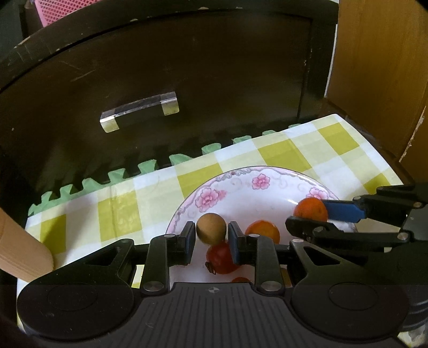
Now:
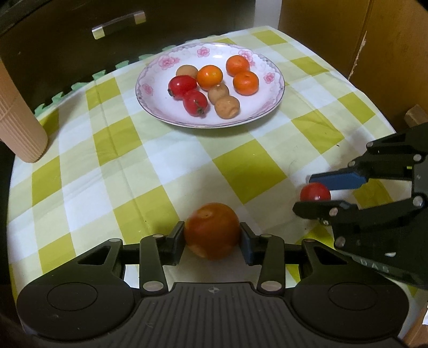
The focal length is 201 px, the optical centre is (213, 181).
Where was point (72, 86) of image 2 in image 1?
[83, 182]
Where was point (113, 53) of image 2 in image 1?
[134, 149]
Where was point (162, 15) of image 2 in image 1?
[204, 101]
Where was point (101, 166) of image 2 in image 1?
hidden
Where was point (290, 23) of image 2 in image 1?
[341, 86]
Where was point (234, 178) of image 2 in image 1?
out of view
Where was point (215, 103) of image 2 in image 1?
hidden
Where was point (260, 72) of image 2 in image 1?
hidden
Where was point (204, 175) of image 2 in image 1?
out of view
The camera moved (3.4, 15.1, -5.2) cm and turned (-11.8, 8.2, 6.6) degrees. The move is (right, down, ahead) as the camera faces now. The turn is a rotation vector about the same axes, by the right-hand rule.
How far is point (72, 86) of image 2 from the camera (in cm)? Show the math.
Same point in image 1: (83, 182)
Lens distortion: too large to triangulate
Estimated depth ≈ 27.0 cm
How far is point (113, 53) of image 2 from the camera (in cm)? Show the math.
Same point in image 1: (134, 149)
Lens distortion: too large to triangulate
Estimated depth ≈ 27.1 cm
